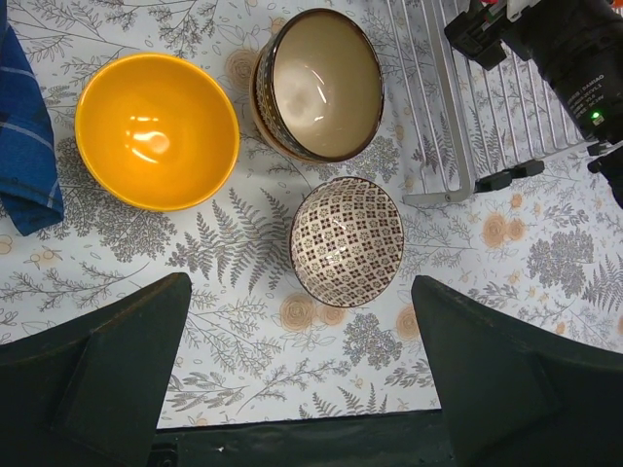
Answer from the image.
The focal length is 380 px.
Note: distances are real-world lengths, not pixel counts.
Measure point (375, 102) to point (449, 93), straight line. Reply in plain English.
That's roughly 0.070 m.
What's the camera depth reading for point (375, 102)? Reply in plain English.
Somewhere near 0.316 m.
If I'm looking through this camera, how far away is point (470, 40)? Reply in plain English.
The camera is 0.329 m from point (470, 40).
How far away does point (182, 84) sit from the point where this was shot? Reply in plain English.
Close to 0.289 m.
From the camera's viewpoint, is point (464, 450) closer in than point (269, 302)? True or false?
true
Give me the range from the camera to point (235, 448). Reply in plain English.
0.372 m or so.
